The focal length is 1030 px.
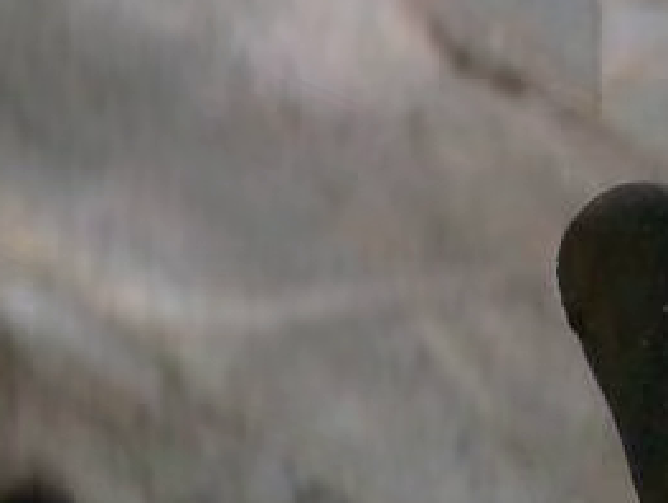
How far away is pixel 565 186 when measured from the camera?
74.0 cm

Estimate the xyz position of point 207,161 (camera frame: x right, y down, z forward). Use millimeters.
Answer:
(-85, -60, 685)

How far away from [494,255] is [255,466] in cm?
21.1

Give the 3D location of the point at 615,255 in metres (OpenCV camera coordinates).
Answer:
(0.025, 0.000, 0.099)

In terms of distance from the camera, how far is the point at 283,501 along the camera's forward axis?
0.670 m

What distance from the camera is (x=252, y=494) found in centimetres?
66.7

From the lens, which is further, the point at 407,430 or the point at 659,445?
the point at 407,430

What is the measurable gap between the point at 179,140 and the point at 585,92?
290mm

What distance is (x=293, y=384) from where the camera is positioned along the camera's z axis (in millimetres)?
678

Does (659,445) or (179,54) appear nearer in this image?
(659,445)

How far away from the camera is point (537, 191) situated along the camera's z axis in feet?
2.404

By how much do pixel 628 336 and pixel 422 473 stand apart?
1.997ft

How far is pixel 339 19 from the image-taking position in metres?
0.716

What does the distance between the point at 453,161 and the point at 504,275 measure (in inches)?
3.28

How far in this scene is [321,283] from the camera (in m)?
0.689

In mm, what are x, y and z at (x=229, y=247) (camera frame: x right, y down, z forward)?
(-70, -3, 680)

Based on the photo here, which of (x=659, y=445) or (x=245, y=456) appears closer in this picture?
(x=659, y=445)

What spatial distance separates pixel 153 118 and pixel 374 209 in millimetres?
159

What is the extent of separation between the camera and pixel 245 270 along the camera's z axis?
0.680 meters

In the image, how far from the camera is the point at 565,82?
75.3 cm

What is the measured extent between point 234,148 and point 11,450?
0.241 metres
